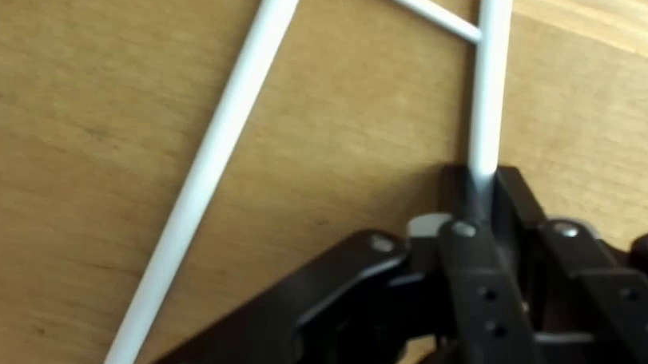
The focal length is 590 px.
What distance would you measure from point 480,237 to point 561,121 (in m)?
0.058

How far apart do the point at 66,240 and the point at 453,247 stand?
12.1 centimetres

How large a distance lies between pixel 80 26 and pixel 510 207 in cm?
12.1

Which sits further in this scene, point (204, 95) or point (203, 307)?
point (203, 307)

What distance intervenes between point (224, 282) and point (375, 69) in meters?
0.081

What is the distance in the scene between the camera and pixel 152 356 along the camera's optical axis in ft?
0.650

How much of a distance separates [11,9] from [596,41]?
0.156 meters

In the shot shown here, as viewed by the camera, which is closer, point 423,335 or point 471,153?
point 423,335

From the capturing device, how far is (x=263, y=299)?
10.5cm

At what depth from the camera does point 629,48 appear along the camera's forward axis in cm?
15.3

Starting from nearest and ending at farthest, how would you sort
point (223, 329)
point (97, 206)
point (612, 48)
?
point (223, 329) → point (612, 48) → point (97, 206)

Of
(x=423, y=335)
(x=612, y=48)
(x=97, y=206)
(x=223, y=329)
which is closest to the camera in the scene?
(x=223, y=329)

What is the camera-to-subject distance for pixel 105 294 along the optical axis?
19.0 cm

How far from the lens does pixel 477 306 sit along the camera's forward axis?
0.094 meters

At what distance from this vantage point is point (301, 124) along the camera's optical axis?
0.166m

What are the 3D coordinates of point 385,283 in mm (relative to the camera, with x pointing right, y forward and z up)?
(12, 116, -20)

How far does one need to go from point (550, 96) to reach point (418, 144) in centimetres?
3.9

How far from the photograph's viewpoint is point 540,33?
0.152 meters

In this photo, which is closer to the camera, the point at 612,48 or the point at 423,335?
the point at 423,335

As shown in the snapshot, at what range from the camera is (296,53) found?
0.519 ft

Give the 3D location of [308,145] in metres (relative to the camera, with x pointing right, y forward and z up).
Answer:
(-0.004, 0.168, 0.010)

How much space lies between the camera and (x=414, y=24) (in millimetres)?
153

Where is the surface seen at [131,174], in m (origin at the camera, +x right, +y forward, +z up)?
(-0.055, 0.174, 0.002)
